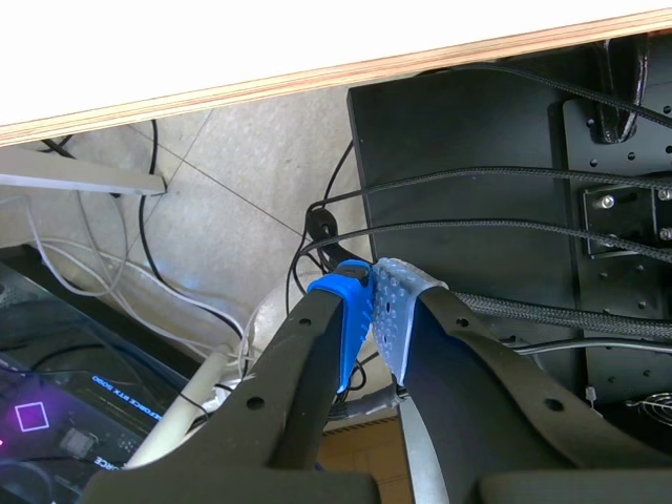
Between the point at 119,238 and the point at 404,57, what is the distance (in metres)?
0.858

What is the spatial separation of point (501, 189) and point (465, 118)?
63 mm

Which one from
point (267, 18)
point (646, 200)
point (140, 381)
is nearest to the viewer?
point (267, 18)

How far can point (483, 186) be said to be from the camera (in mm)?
326

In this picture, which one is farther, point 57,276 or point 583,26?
point 57,276

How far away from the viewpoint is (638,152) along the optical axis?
318mm

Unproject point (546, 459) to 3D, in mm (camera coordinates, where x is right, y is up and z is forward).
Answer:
(29, -28, 57)

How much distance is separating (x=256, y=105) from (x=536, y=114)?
1.947 ft

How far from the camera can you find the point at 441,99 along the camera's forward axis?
31.4 centimetres

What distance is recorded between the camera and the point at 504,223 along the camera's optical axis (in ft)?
0.801

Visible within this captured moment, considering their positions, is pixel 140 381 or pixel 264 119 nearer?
pixel 140 381

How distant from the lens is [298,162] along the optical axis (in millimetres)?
807

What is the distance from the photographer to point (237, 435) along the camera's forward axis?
59 millimetres

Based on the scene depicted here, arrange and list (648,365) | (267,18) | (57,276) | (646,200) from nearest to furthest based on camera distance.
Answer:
1. (267,18)
2. (646,200)
3. (648,365)
4. (57,276)

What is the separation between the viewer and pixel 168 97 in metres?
0.093

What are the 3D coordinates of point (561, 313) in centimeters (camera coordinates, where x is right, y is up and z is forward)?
(16.8, -4.0, 30.9)

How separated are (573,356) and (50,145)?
93.3 centimetres

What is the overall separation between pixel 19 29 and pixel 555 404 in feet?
0.420

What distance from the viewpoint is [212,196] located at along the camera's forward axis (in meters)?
0.813

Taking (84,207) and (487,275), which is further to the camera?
(84,207)

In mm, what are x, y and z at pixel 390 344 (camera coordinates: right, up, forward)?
(14, -23, 114)

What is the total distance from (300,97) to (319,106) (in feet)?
0.131

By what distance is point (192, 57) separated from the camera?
9.0cm
